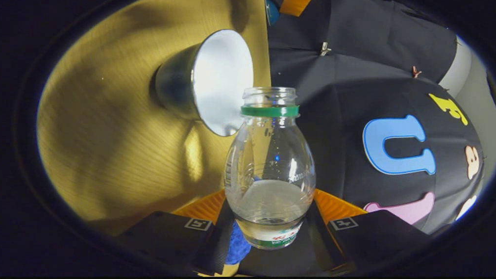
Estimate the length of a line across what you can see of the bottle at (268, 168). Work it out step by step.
True span ≈ 5.8 cm
Endpoints: (225, 168), (314, 168)
Span in the image = 314 − 225 = 89 px
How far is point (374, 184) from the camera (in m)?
0.40
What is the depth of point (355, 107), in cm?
48.6
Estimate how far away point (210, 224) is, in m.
0.07
